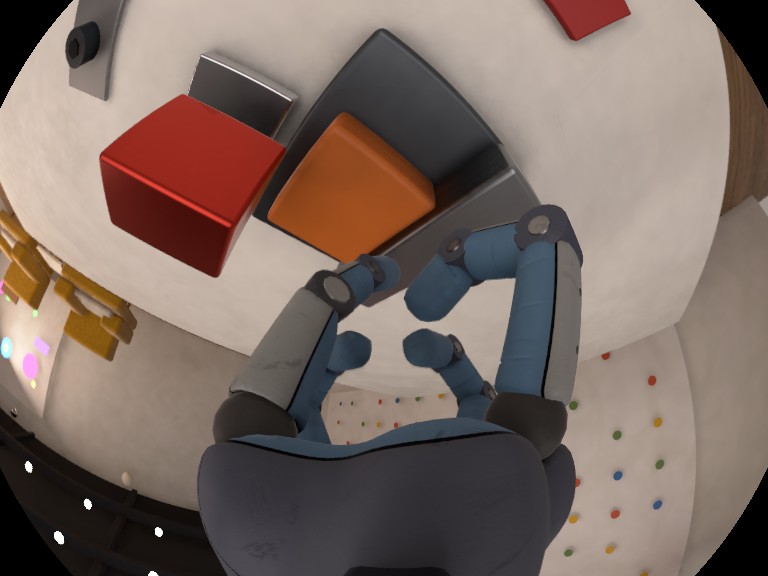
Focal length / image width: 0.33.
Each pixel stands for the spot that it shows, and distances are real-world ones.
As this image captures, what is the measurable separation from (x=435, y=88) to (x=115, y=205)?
0.291 m

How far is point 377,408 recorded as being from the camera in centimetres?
305.1

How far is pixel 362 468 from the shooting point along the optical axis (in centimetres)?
2.8

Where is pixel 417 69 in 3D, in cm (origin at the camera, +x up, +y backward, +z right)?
(20.3, -17.5, 3.1)

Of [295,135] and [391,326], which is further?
[391,326]

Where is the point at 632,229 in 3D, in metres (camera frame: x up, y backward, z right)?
(0.112, -0.314, 0.475)

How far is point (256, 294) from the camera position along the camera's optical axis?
0.622 m

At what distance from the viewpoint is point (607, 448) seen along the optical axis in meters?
1.021

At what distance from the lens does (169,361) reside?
10.867ft

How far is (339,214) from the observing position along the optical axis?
27.9 centimetres

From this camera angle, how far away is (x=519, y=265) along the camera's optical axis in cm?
6.1

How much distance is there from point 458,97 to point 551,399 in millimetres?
265

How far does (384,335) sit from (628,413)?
1.835 meters

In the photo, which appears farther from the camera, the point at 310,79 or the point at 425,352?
the point at 310,79

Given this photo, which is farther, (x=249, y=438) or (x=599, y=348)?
(x=599, y=348)

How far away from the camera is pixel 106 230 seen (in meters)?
0.401

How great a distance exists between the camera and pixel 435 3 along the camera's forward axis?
0.128 meters

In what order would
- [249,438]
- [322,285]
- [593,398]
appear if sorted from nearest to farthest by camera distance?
1. [249,438]
2. [322,285]
3. [593,398]

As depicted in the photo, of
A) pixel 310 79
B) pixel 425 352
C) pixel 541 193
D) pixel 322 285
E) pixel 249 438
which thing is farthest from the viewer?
pixel 541 193

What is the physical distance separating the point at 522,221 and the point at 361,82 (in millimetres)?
226

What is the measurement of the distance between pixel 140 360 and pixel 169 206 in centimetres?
518.3

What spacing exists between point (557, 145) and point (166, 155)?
1.301 ft

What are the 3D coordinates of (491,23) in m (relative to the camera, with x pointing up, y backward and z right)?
(0.258, -0.136, 0.105)
